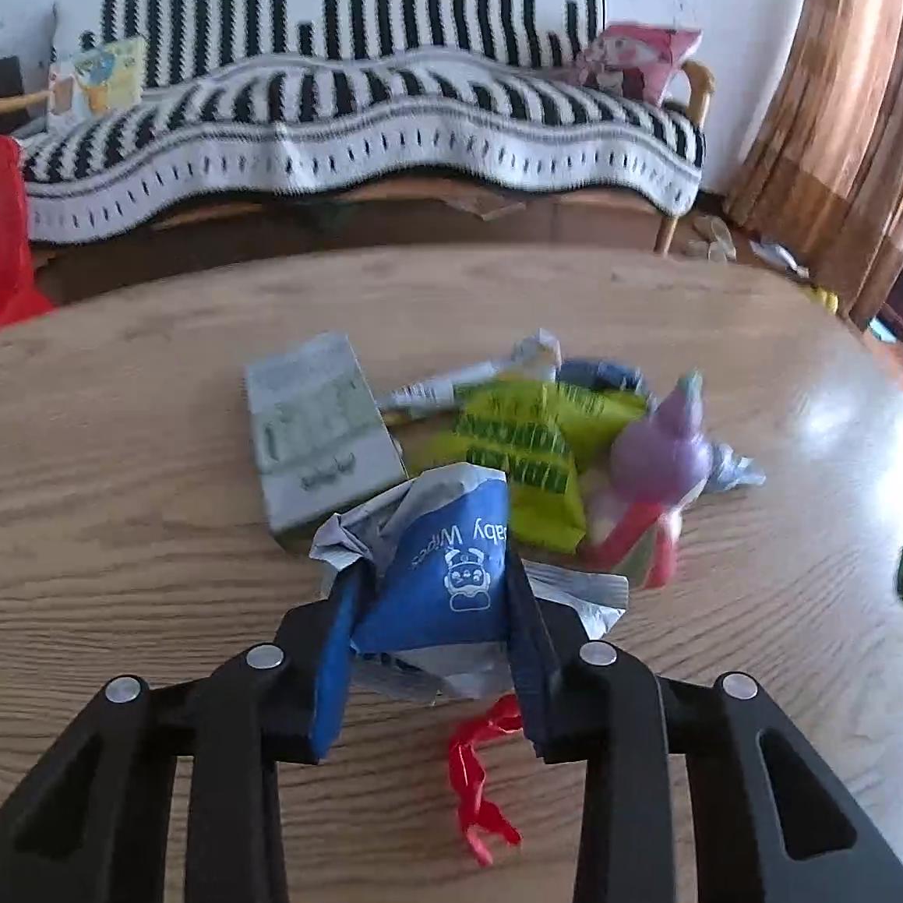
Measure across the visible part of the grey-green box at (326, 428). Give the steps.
True size ≈ 5.8 cm
Edges: (254, 461), (378, 406)
Size in pixels = √((378 - 254)² + (461 - 406)²) = 136 px
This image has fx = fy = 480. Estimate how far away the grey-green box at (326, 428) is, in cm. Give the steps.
Depth = focal length × true size / size in pixels = 480 × 5.8 / 136 = 20.5 cm
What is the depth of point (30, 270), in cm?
59.6
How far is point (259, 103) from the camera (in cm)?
63.8
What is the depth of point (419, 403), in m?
0.220
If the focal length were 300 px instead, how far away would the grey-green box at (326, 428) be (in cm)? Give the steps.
Depth = focal length × true size / size in pixels = 300 × 5.8 / 136 = 12.8 cm
